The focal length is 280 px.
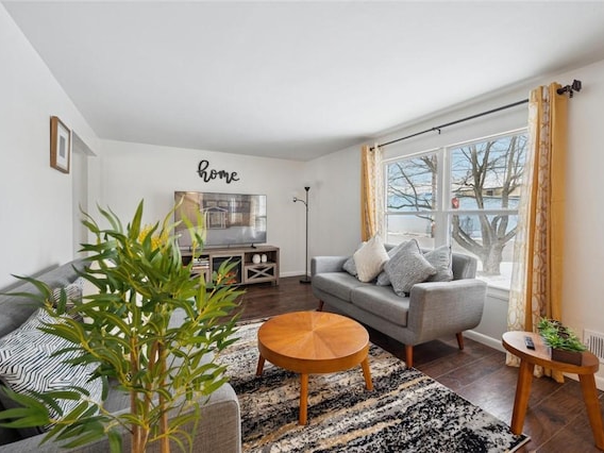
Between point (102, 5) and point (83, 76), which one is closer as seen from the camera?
point (102, 5)

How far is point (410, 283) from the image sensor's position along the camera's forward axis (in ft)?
7.99

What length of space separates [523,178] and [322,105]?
1.83m

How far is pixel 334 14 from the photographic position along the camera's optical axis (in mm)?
1496

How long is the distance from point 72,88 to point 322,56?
2.12 m

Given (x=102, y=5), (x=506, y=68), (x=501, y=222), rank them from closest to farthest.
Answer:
(x=102, y=5), (x=506, y=68), (x=501, y=222)

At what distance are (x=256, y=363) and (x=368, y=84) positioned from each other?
241 cm

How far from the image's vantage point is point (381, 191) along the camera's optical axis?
12.3 feet

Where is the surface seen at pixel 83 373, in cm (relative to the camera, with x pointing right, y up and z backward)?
(-74, -50, -92)

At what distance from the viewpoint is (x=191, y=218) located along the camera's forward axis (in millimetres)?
4140

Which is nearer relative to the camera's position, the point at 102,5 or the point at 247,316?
the point at 102,5

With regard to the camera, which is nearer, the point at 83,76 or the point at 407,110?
the point at 83,76

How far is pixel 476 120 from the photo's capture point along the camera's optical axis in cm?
270

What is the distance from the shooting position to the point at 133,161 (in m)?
4.03

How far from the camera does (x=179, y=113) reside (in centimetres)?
289

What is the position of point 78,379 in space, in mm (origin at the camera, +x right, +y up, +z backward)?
(-726, -494, -878)

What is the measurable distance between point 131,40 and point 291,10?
3.40 ft

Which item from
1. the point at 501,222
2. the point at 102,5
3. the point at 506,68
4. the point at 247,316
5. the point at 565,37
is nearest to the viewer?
the point at 102,5

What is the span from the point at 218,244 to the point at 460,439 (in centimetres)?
380

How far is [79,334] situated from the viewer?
518 millimetres

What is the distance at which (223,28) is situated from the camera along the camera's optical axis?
5.26ft

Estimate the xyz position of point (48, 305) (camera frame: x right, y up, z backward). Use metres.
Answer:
(-0.51, -0.16, -0.54)

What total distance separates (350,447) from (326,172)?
4.05 m
